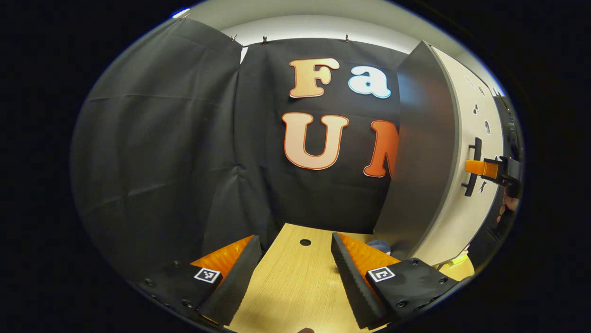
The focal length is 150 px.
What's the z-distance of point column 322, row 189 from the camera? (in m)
0.771m

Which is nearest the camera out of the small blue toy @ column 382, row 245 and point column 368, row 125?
the small blue toy @ column 382, row 245

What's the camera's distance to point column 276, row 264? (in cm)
48.5cm

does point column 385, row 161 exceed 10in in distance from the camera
yes

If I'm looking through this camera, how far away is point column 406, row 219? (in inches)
14.3in

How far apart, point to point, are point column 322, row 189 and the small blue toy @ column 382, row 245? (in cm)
45.8cm

